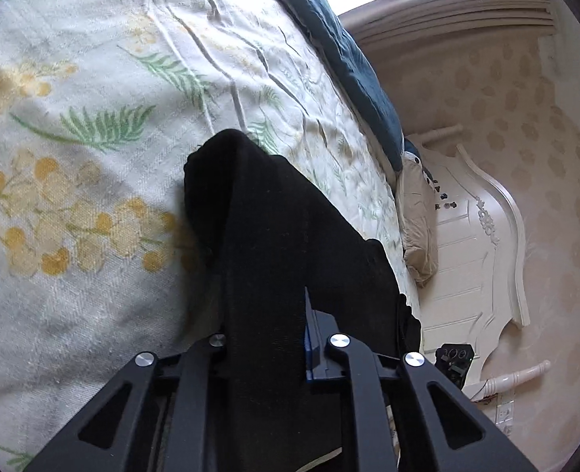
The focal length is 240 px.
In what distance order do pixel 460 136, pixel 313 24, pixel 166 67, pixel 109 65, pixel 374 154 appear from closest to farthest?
pixel 109 65, pixel 166 67, pixel 313 24, pixel 374 154, pixel 460 136

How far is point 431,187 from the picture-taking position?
3.585 feet

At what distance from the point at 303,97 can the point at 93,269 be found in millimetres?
317

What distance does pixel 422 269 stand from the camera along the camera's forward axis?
89.3 centimetres

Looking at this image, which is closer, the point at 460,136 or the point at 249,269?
the point at 249,269

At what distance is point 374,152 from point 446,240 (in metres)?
0.622

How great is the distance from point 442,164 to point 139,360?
163.1cm

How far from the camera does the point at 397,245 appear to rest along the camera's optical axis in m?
0.735

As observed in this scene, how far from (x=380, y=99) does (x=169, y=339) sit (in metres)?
0.933

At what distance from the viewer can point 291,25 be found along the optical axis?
16.51 inches

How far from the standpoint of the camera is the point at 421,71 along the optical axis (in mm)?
1202

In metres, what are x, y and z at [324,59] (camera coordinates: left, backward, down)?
(-0.107, -0.576, -0.516)

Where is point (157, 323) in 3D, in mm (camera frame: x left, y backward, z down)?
(47, -74, 32)

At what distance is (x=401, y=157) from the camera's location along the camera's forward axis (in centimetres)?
91.1

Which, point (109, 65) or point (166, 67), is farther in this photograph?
point (166, 67)

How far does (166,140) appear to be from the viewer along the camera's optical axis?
0.090m

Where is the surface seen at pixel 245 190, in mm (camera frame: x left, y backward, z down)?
(16, -85, -16)

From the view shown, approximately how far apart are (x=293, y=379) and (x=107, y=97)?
0.418 feet

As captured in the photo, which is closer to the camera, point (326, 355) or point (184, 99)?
point (326, 355)

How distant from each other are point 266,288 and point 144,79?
0.106m

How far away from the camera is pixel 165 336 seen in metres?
0.076

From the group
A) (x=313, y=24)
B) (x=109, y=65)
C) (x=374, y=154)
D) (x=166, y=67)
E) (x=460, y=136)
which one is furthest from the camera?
(x=460, y=136)

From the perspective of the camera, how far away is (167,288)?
0.267ft
